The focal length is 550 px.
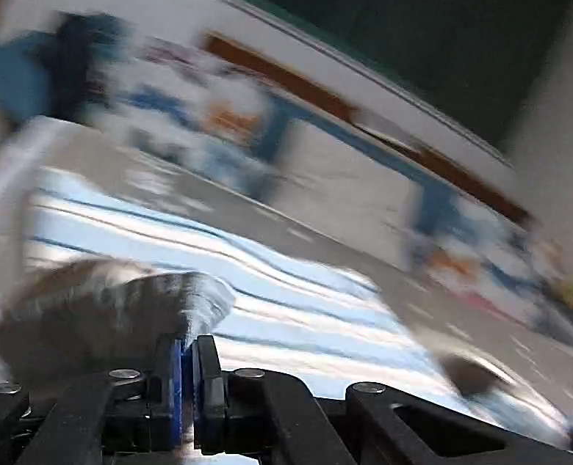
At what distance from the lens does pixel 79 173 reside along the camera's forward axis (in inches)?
20.58

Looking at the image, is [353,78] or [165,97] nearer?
[165,97]

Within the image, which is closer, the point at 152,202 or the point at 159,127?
the point at 152,202

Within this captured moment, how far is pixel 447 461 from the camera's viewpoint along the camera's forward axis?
7.2 centimetres

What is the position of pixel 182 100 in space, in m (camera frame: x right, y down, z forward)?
(-0.350, -0.457, 1.823)

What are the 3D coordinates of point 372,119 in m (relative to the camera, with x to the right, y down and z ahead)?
(0.403, -0.511, 2.472)

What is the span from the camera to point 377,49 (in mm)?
2911

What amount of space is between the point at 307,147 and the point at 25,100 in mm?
1118

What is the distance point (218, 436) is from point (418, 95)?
3.168 m

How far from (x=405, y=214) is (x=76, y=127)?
1.733m

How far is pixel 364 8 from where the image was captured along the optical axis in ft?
9.203

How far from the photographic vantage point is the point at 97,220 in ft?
1.306

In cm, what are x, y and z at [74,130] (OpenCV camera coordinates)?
(-26.3, -12.9, 64.1)

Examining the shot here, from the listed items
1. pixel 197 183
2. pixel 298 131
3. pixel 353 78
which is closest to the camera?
pixel 197 183

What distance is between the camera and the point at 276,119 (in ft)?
6.718

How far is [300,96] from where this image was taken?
7.581 ft

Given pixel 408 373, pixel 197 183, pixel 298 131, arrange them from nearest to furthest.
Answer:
pixel 408 373 → pixel 197 183 → pixel 298 131

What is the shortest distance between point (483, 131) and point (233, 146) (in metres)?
1.936

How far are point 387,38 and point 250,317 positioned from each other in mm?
2795

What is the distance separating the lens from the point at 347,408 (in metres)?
0.098

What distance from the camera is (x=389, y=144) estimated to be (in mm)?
2435

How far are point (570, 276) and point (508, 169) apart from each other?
0.973 meters

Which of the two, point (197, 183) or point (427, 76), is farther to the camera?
point (427, 76)
